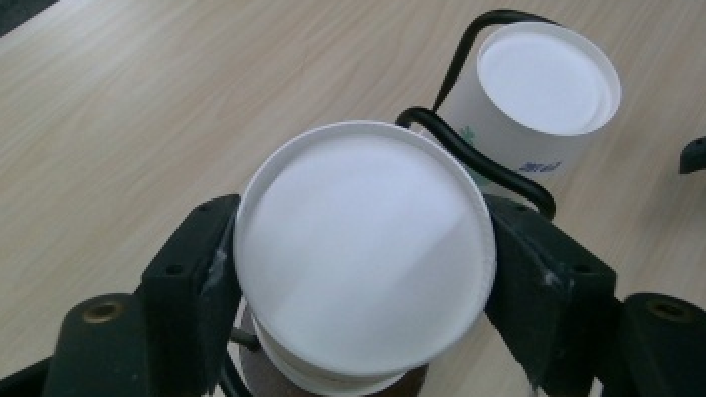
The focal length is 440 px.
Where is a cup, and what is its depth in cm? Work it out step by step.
Pixel: (534, 97)
Edge pixels: (478, 56), (593, 137)
Size in the image = √((593 − 478)² + (137 − 56)²) = 141 px
Real size ≈ 5.1 cm
Depth = focal length × real size / size in the image = 440 × 5.1 / 141 = 15.9 cm
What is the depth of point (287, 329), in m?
0.081
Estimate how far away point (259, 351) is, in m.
0.239
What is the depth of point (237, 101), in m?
0.320
